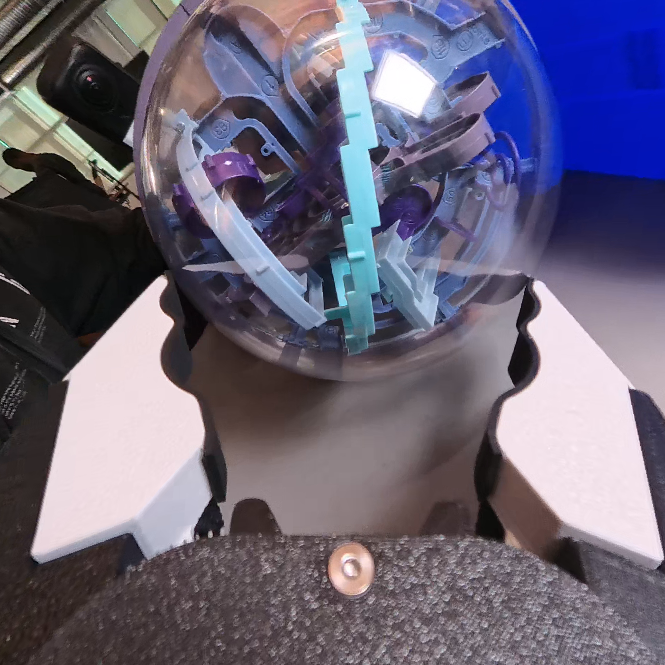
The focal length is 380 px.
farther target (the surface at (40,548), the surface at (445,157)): the surface at (445,157)
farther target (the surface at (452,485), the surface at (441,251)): the surface at (452,485)
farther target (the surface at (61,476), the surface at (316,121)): the surface at (316,121)
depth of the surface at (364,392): 20.8 cm
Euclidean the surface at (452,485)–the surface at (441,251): 9.1 cm
